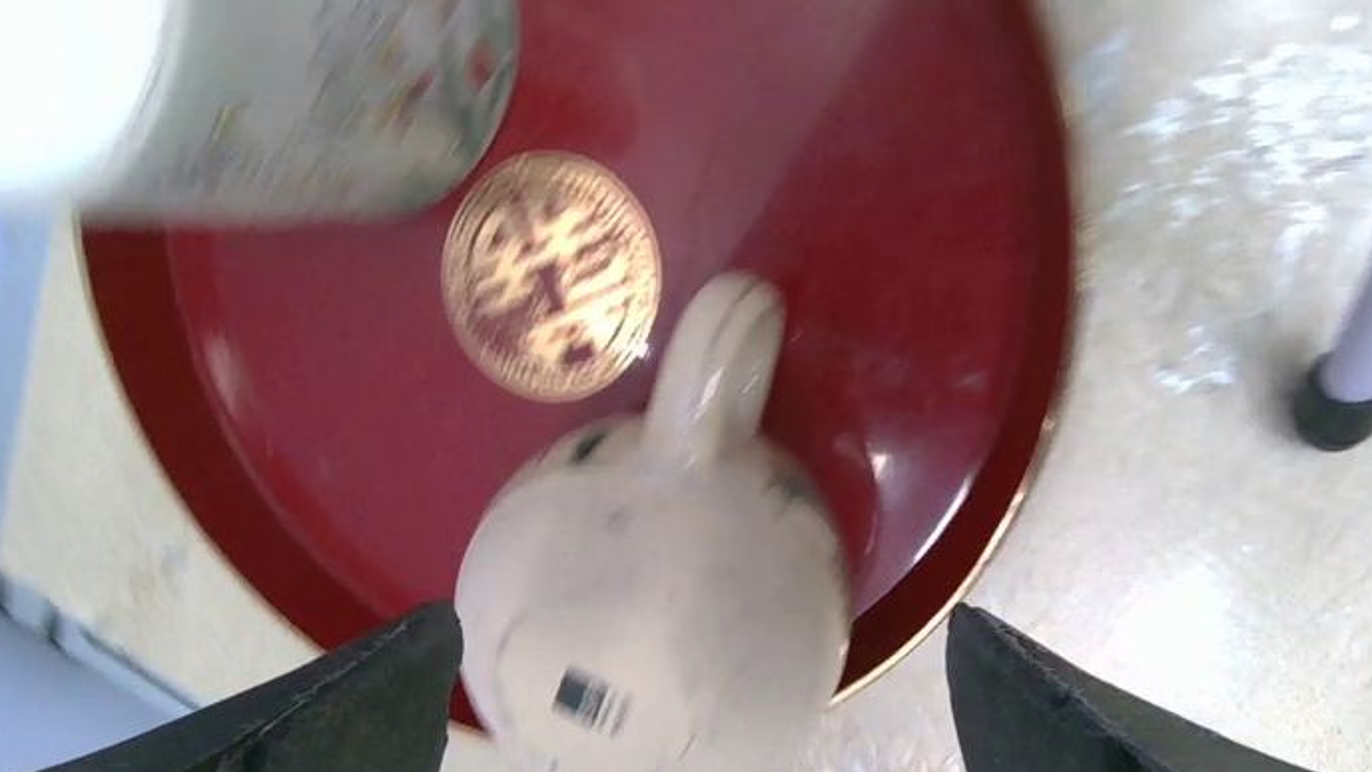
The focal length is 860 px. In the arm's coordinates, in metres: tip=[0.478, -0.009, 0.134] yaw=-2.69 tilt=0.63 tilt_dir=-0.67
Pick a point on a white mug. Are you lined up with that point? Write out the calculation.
White mug: at (651, 597)
Spot straight below the gripper: (791, 518)
Offset right in the picture ≈ -0.021 m
Offset up in the picture ≈ -0.010 m
Picture right, in the arm's axes = (cos(yaw), sin(yaw)) = (cos(-2.69), sin(-2.69)) = (-0.900, -0.436)
Picture up, in the arm's axes = (-sin(yaw), cos(yaw)) = (0.436, -0.900)
Move = offset right · picture right + offset up · picture up = -0.021 · (-0.900, -0.436) + (-0.010) · (0.436, -0.900) = (0.015, 0.018) m
New position = tip + move = (0.478, -0.009) + (0.015, 0.018) = (0.493, 0.009) m
Length of the move = √(0.015² + 0.018²) = 0.023 m
Lined up (within 0.02 m)? 0.023 ≥ 0.02, so no
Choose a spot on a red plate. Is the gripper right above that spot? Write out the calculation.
Red plate: at (826, 134)
Spot straight below the gripper: (791, 518)
Offset right in the picture ≈ -0.006 m, after correcting for the viewing angle (in raw pixels, the point is right of the landing spot)
Offset up in the picture ≈ 0.092 m
Picture right, in the arm's axes = (cos(yaw), sin(yaw)) = (cos(-2.69), sin(-2.69)) = (-0.900, -0.436)
Picture up, in the arm's axes = (-sin(yaw), cos(yaw)) = (0.436, -0.900)
Move = offset right · picture right + offset up · picture up = -0.006 · (-0.900, -0.436) + 0.092 · (0.436, -0.900) = (0.046, -0.080) m
New position = tip + move = (0.478, -0.009) + (0.046, -0.080) = (0.524, -0.089) m
Length of the move = √(0.046² + (-0.080)²) = 0.092 m
Lined up (within 0.02 m)? 0.092 ≥ 0.02, so no
